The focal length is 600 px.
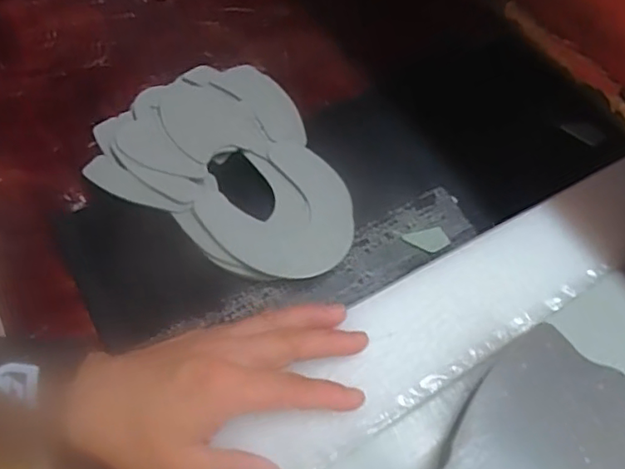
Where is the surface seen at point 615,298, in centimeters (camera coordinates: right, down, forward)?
(18.3, 3.9, 35.9)

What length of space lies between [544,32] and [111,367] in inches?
12.31

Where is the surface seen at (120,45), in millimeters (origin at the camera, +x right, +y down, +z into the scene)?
(-160, -158, 497)

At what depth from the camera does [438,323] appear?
1.122 ft

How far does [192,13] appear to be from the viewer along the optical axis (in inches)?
20.57

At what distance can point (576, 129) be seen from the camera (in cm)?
46.5

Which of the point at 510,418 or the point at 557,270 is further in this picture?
the point at 557,270

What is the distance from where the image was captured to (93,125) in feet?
1.479

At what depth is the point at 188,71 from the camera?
47.0 centimetres

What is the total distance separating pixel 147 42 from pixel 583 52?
33.9 cm

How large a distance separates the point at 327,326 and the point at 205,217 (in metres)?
0.122

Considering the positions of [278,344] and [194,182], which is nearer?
[278,344]

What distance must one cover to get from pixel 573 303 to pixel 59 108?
39.2 centimetres

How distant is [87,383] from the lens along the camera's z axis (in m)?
0.288

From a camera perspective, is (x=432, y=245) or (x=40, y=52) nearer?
(x=432, y=245)

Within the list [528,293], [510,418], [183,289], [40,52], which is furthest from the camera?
[40,52]

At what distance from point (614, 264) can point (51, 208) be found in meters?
0.377

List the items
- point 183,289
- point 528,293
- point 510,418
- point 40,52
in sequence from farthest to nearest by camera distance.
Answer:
point 40,52, point 183,289, point 528,293, point 510,418

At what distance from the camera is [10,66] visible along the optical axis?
486mm

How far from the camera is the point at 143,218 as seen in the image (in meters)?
0.404

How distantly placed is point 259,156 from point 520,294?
0.199 meters

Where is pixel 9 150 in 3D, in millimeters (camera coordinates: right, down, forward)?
(-224, -62, 440)

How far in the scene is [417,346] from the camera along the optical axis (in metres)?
0.334
